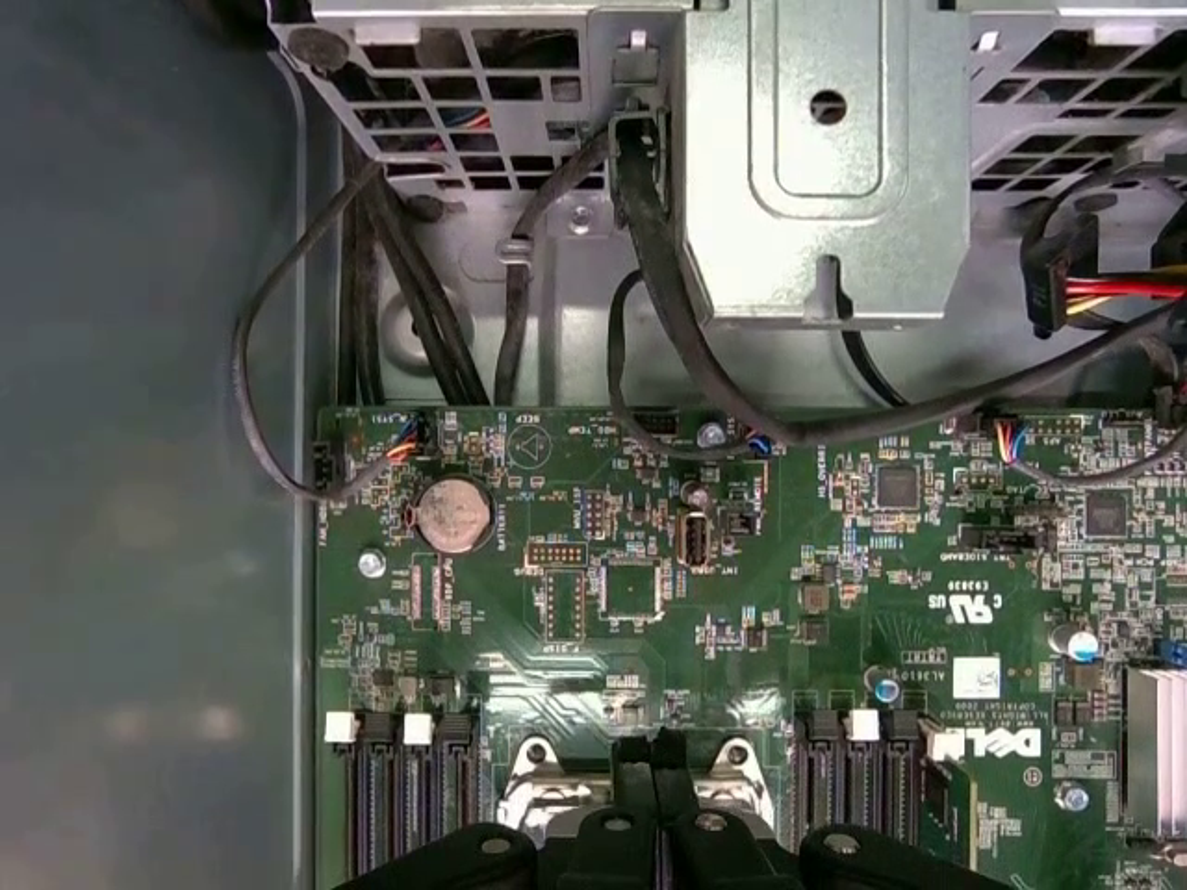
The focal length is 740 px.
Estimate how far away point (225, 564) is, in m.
0.164
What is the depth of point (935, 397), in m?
0.217
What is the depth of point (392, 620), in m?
0.205
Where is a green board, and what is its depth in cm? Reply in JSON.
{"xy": [575, 631], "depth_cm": 20.5}
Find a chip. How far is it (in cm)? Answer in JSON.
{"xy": [896, 481], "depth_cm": 20.3}
